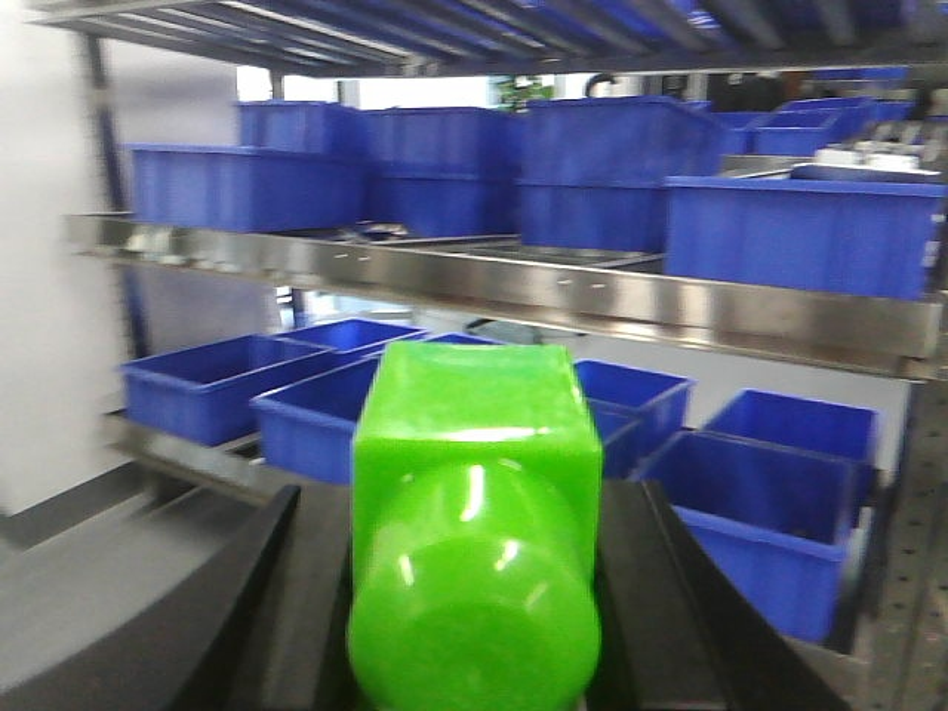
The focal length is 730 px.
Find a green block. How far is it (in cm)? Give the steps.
Position in the image: (470, 446)
Opposite edges: (351, 524), (597, 528)
Apparent span = sqrt((597 - 351)**2 + (528 - 524)**2) = 246 px
Actual span ~ 3.2 cm
Distance = focal length * actual span / apparent span = 730 * 3.2 / 246 = 9.5 cm
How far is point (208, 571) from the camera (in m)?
0.093
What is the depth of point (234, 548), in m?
0.098
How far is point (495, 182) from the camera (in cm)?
181.9
